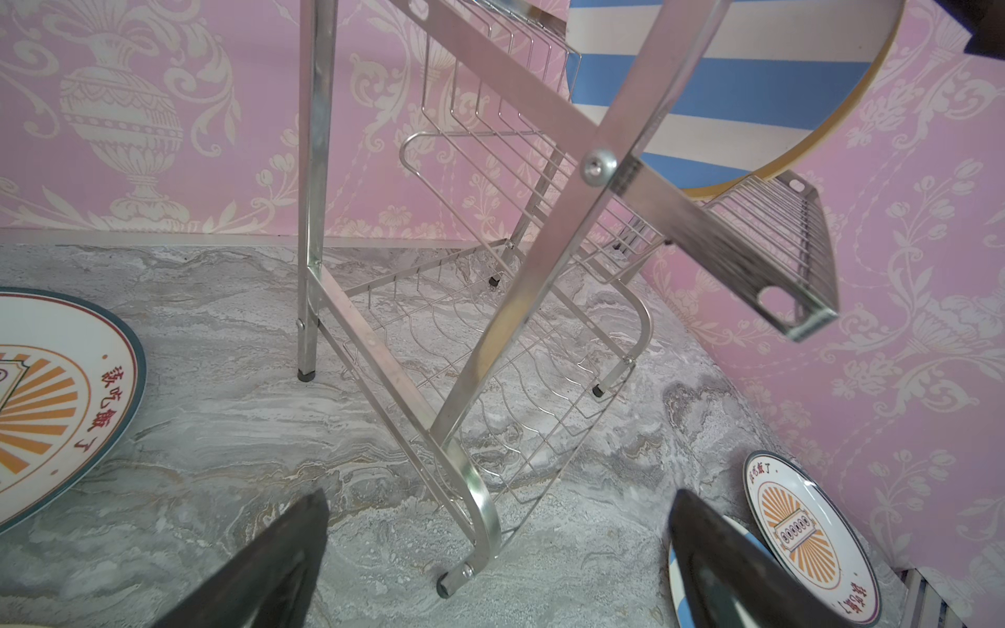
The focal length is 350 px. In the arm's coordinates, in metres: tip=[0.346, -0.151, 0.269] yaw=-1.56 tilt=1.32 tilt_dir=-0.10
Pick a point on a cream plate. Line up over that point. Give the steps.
Cream plate: pixel (92, 373)
Going straight down, the gripper lands: below the picture
Error right in the picture ≈ -0.253 m
Error up in the picture ≈ 0.140 m
Picture right, in the arm's axes = (cos(yaw), sin(yaw)) = (cos(-1.56), sin(-1.56)) = (0.011, -1.000)
Picture up, in the arm's axes = (-sin(yaw), cos(yaw)) = (1.000, 0.011)
Move = error right · picture right + error up · picture up = -0.253 · (0.011, -1.000) + 0.140 · (1.000, 0.011) = (0.137, 0.255) m
Goal = tip + move = (0.346, -0.151) + (0.137, 0.255) = (0.483, 0.104) m
Distance to move = √(0.137² + 0.255²) = 0.289 m
Lined up to begin with (within 0.02 m)? 0.289 ≥ 0.02, so no
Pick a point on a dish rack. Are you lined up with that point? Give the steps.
Dish rack: pixel (490, 373)
Going straight down, the gripper lands: below the picture
Error right in the picture ≈ 0.010 m
Error up in the picture ≈ 0.068 m
Picture right, in the arm's axes = (cos(yaw), sin(yaw)) = (cos(-1.56), sin(-1.56)) = (0.011, -1.000)
Picture up, in the arm's axes = (-sin(yaw), cos(yaw)) = (1.000, 0.011)
Move = error right · picture right + error up · picture up = 0.010 · (0.011, -1.000) + 0.068 · (1.000, 0.011) = (0.068, -0.009) m
Goal = tip + move = (0.346, -0.151) + (0.068, -0.009) = (0.414, -0.160) m
Distance to move = √(0.068² + (-0.009)²) = 0.069 m
Lined up (within 0.02 m)? 0.069 ≥ 0.02, so no
